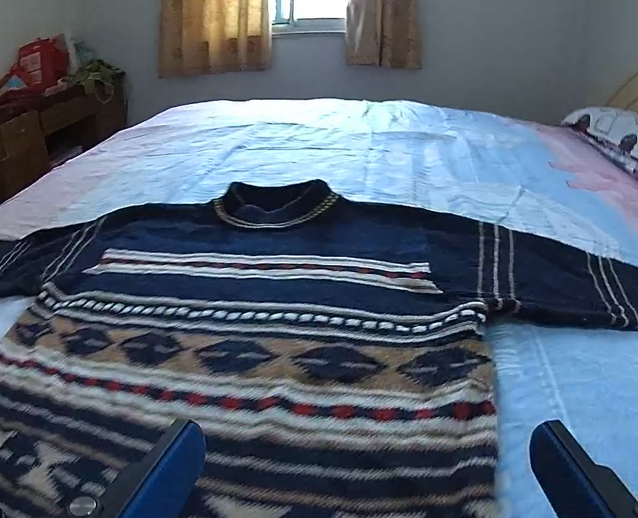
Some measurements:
<question>Estimate how far from the lens the spot at column 76, row 168 is. In centimeters, please.</question>
<answer>82.3</answer>
<question>How much is the distance from the spot at column 115, row 384 to the spot at column 42, row 396 (centimeters)?</question>
<answer>6.9</answer>
<question>Taking depth into account, what's the distance between the spot at column 76, row 168 and the spot at column 285, row 47 (centimeters)?</question>
<answer>159.1</answer>
